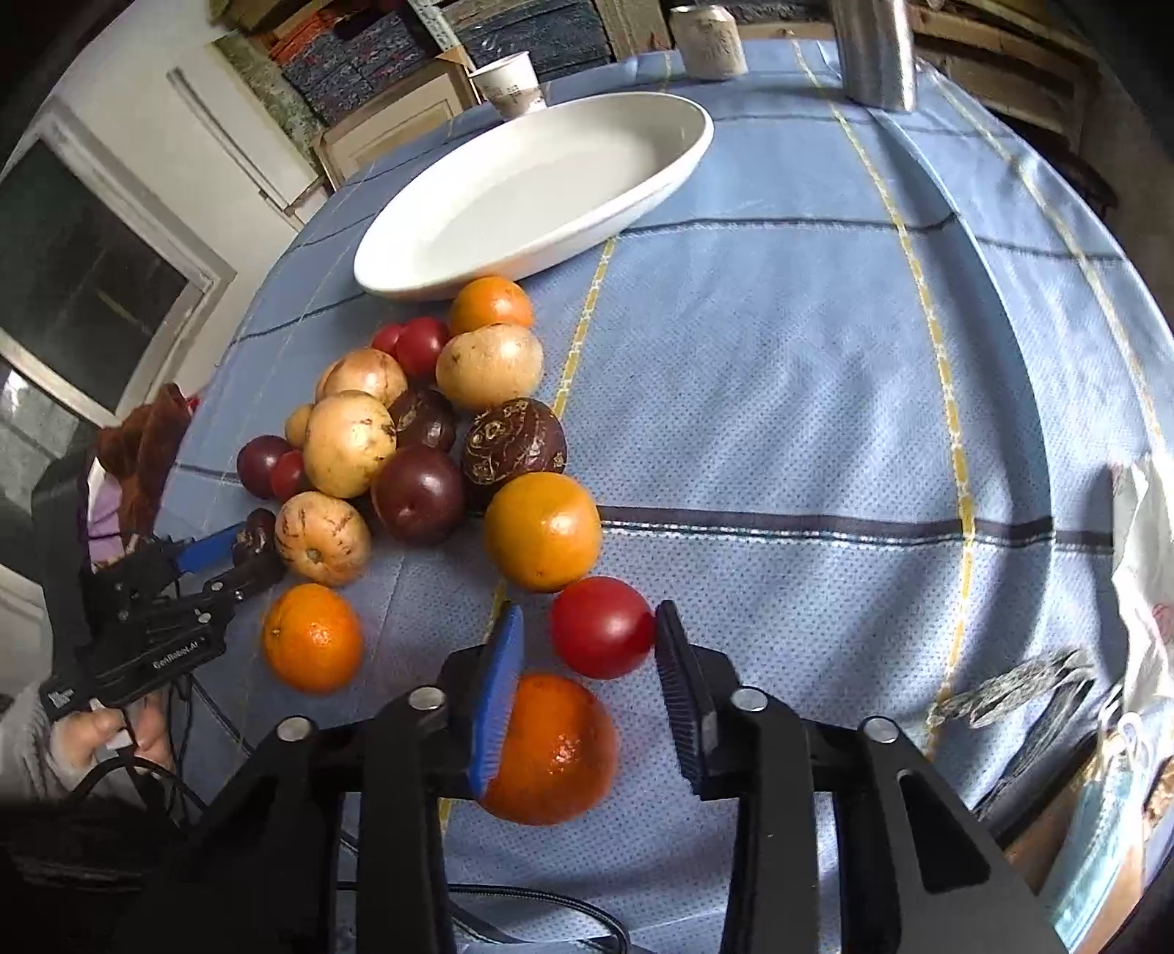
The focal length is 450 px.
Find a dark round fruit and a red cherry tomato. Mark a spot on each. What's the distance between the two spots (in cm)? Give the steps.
Dark round fruit: pixel (417, 492), depth ~ 15.2 cm
Red cherry tomato: pixel (601, 624), depth ~ 11.5 cm
Gap across the image ~ 7.3 cm
Depth gap = 15.2 - 11.5 = 3.7 cm
Distance = sqrt(gap across the image**2 + depth gap**2) = sqrt(7.3**2 + 3.7**2) = 8.2 cm
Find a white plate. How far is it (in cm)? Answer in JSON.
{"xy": [556, 180], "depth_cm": 25.7}
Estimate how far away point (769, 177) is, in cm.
20.1
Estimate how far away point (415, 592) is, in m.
0.173
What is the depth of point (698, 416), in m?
0.160
